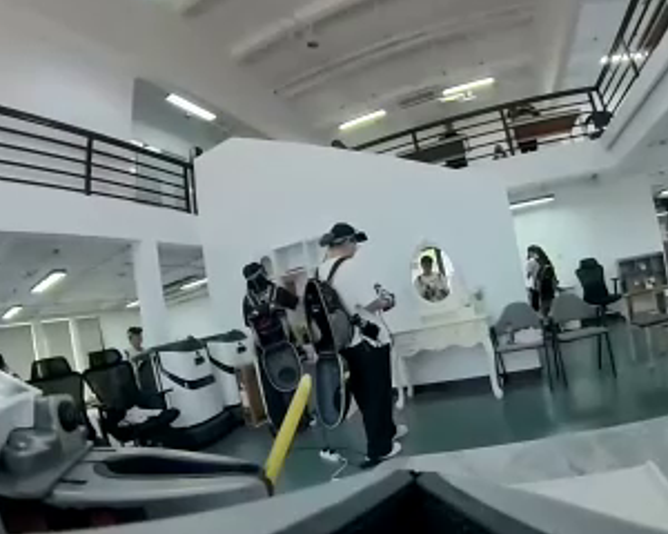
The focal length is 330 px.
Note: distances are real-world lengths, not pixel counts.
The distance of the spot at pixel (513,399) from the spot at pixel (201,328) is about 5.8 m.
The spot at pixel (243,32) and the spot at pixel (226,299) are 4.8 m apart.
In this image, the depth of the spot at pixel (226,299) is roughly 4.4 m.
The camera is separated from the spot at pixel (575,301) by 2.6 m.
